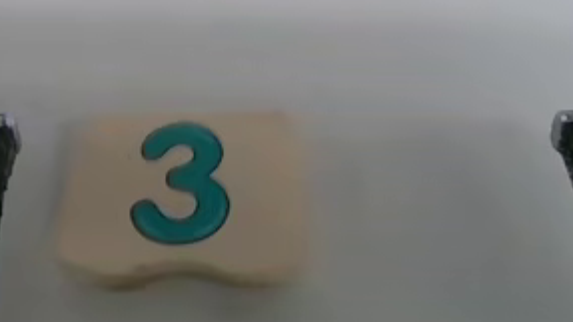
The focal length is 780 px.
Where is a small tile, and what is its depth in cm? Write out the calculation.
Position in the image: (172, 195)
Opposite edges: (62, 201), (303, 198)
Apparent span = √((303 - 62)² + (201 - 198)²) = 241 px
Actual span ≈ 3.7 cm
Depth = focal length × actual span / apparent span = 780 × 3.7 / 241 = 12.0 cm
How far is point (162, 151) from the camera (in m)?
0.125
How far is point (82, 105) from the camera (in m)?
0.133
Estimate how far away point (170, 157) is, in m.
0.124
